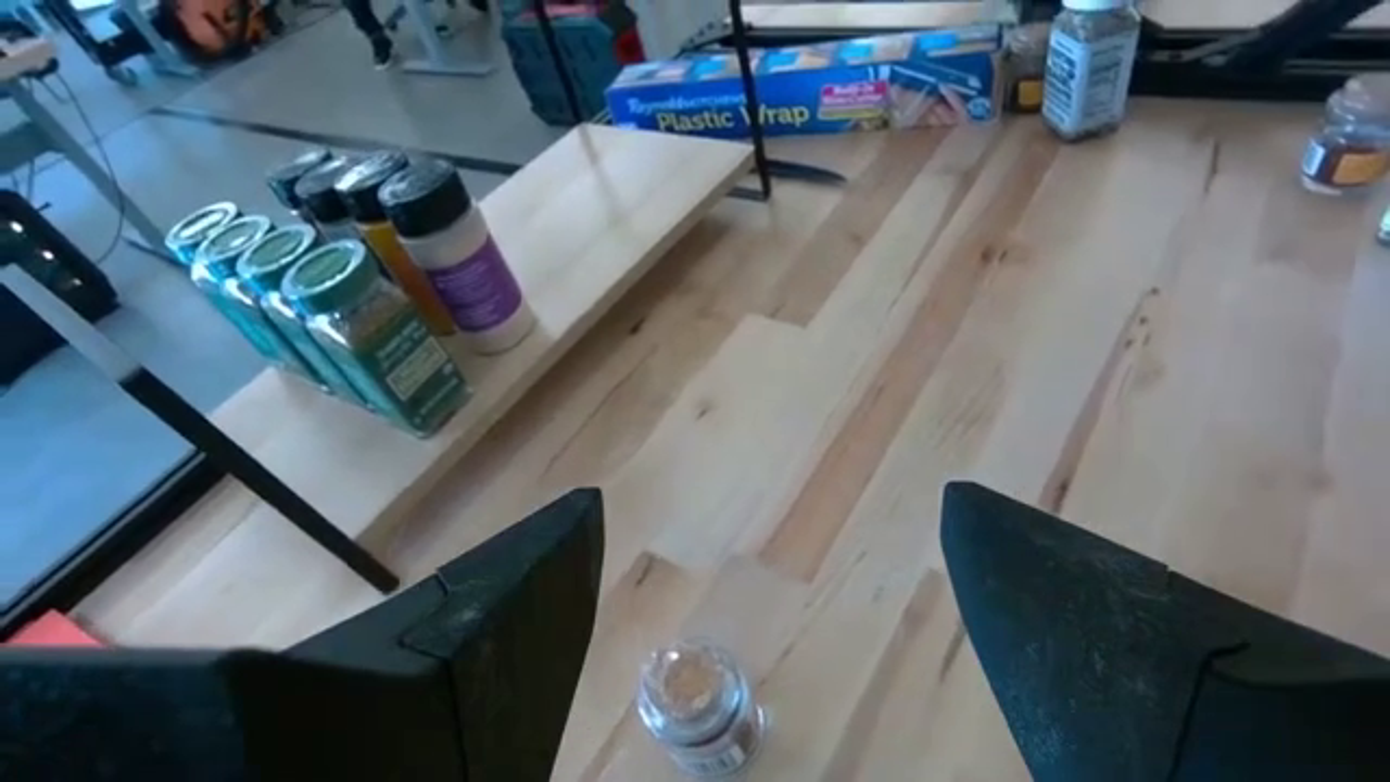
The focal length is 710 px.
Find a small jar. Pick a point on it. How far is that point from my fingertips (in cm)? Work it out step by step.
Where the fingertips would meet: at (765, 519), depth: about 11.0 cm
Small jar: at (1349, 148), depth: about 40.7 cm
Forward = object depth - fingertip depth = 40.7 - 11.0 = 29.7 cm
Right of the fingertips: about 36.9 cm
Down from the fingertips: about -16.4 cm
Distance = sqrt(forward^2 + right^2 + down^2) = sqrt(29.7^2 + 36.9^2 + (-16.4)^2) = 50.1 cm
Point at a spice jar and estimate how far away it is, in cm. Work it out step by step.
Position in the image: (698, 707)
Edges: (657, 739), (746, 676)
Apparent size = sqrt((746 - 657)^2 + (739 - 676)^2) = 109 px
Physical size: about 3.9 cm
Depth = focal length * physical size / apparent size = 710 * 3.9 / 109 = 25.4 cm
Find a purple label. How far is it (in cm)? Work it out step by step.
Position in the image: (481, 292)
Edges: (462, 262), (498, 324)
Apparent size = sqrt((498 - 462)^2 + (324 - 262)^2) = 72 px
Physical size: about 4.3 cm
Depth = focal length * physical size / apparent size = 710 * 4.3 / 72 = 42.4 cm
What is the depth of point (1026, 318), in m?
0.418
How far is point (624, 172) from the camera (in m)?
0.563
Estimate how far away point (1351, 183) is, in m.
0.417
